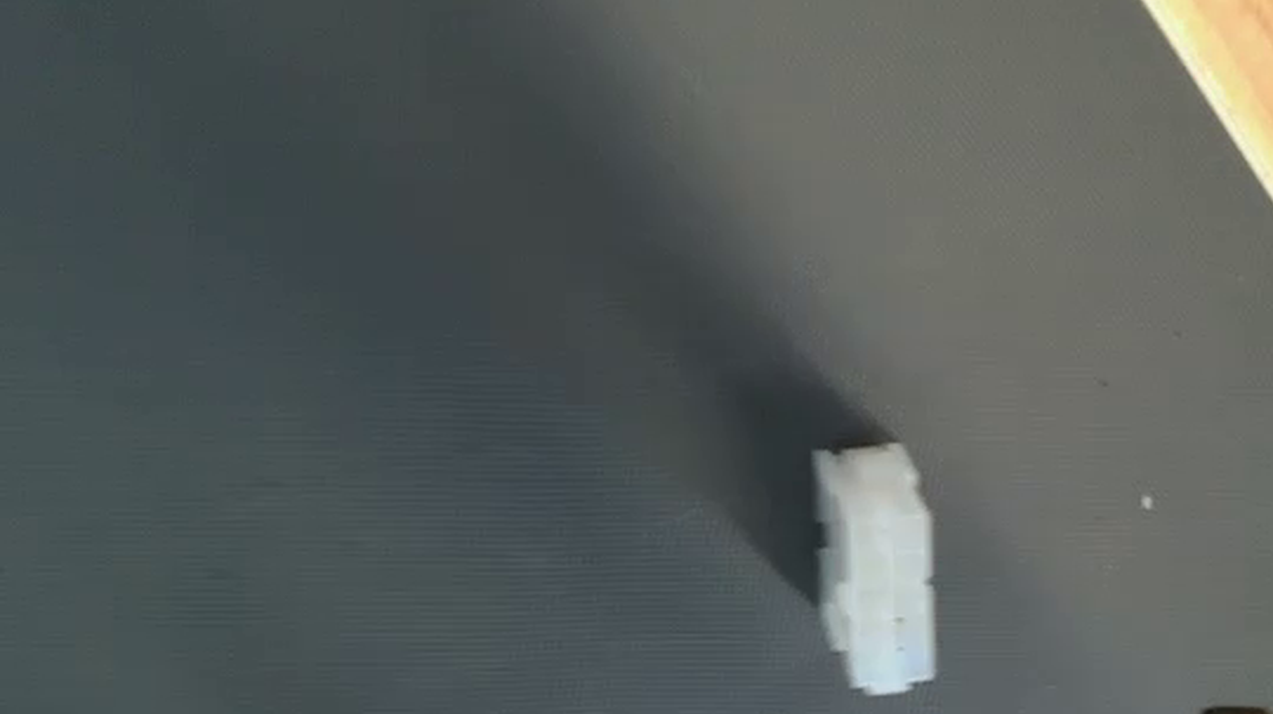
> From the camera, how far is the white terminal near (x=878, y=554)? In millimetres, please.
187mm
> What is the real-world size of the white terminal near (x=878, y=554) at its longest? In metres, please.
0.034m
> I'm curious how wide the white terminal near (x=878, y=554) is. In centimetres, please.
1.6cm
